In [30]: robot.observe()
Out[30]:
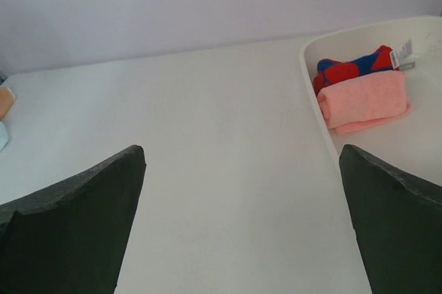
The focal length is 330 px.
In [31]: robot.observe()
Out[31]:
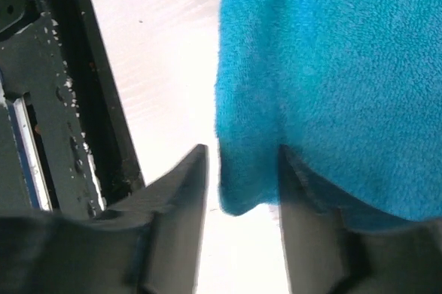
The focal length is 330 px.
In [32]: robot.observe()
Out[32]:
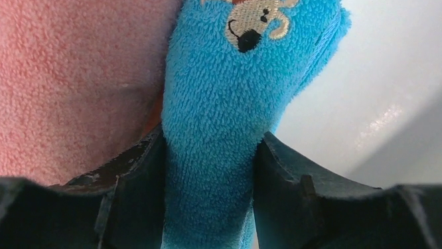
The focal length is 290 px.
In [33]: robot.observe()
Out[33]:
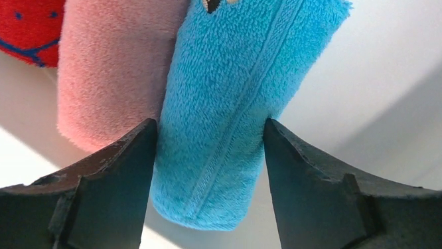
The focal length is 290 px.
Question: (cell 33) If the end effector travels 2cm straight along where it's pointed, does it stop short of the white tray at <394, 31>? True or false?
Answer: true

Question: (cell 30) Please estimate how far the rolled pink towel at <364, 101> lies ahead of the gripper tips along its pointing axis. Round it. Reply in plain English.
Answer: Roughly 24cm.

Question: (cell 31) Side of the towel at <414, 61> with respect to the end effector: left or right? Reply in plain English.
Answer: Confirmed: right.

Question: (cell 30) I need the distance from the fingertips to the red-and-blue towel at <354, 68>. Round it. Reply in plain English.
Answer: 44cm.

